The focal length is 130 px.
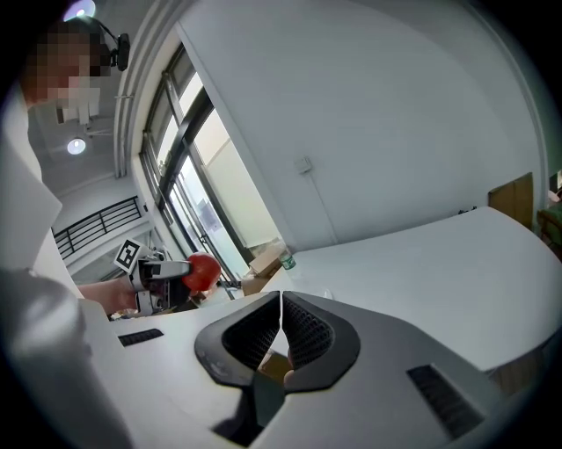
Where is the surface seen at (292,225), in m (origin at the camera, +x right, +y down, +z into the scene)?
(0.078, 0.006, 0.908)

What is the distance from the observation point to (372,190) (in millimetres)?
604

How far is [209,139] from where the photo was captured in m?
1.355

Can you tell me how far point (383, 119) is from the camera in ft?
1.467

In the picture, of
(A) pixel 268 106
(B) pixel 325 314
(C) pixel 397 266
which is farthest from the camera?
(A) pixel 268 106

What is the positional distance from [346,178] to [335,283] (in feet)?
1.721

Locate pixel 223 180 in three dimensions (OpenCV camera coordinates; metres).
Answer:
(-0.671, -0.517, 1.454)

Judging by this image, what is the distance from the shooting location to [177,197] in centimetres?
208.2

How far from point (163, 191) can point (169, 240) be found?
132.5 centimetres

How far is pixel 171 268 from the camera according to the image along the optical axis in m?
0.187

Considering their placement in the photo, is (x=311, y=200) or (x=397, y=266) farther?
(x=311, y=200)

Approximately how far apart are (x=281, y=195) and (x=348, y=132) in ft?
1.746

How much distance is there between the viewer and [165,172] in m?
1.915

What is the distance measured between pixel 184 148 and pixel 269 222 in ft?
5.562

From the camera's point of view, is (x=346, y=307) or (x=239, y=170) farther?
(x=239, y=170)

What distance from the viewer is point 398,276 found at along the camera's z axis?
12.50 inches

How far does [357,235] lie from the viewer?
72.9 cm

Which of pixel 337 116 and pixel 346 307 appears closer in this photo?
pixel 346 307

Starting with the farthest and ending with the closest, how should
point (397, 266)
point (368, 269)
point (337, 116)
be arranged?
1. point (337, 116)
2. point (368, 269)
3. point (397, 266)

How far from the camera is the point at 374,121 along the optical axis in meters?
0.471

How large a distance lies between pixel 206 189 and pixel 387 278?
1907 mm

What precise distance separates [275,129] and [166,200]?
9.768 feet

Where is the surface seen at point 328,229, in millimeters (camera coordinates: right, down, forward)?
(297, 33, 804)
